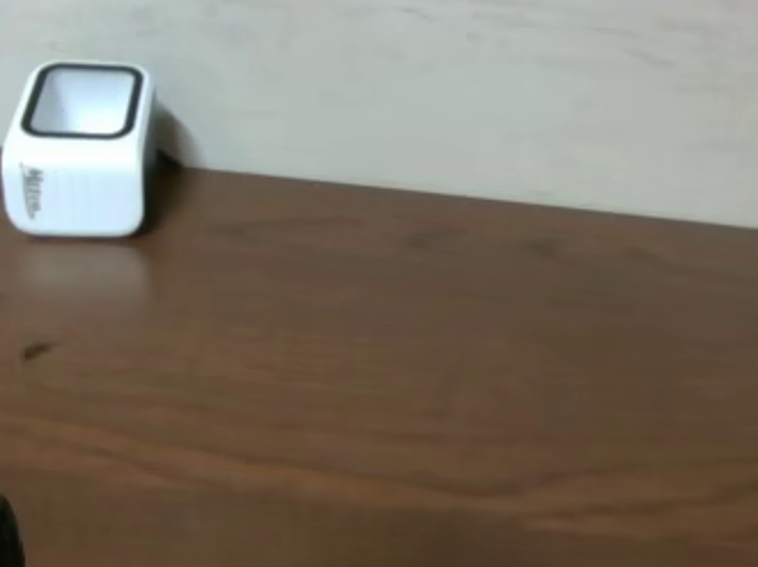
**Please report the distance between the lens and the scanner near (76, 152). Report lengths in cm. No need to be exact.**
47 cm

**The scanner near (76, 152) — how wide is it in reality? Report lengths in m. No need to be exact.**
0.09 m

